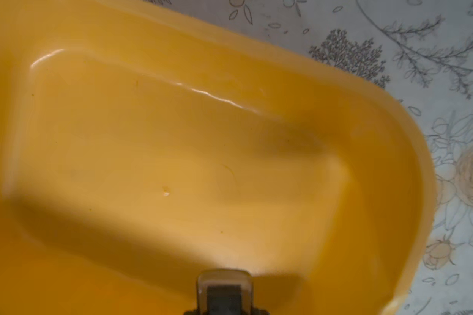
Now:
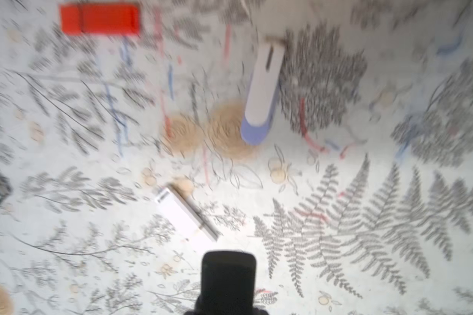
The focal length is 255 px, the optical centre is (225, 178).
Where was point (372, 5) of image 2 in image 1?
out of view
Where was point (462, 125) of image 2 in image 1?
out of view
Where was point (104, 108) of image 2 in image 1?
out of view
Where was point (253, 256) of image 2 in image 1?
moved
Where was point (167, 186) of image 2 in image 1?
out of view
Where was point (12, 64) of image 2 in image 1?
out of view
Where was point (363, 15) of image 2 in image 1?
out of view
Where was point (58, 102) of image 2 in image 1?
out of view
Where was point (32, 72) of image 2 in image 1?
out of view
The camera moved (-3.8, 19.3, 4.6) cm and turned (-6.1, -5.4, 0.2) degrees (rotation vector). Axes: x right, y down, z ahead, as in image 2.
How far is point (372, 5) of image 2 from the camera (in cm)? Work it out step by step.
Match in image 1: out of view, so can't triangulate
Depth ≈ 15.1 cm
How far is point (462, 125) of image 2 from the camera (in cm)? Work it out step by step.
Match in image 1: out of view, so can't triangulate
Depth ≈ 15.7 cm
